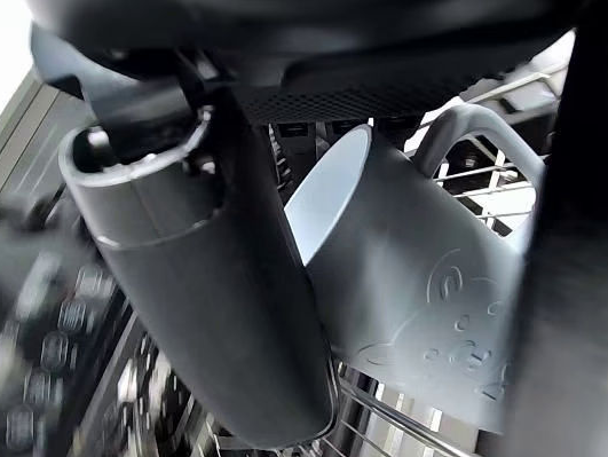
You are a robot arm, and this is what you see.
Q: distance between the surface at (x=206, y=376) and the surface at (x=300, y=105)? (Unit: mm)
Roughly 60mm
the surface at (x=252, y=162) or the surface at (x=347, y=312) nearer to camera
The surface at (x=252, y=162)
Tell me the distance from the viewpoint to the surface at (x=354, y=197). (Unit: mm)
Roughly 83mm
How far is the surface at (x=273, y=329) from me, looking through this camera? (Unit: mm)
Roughly 70mm
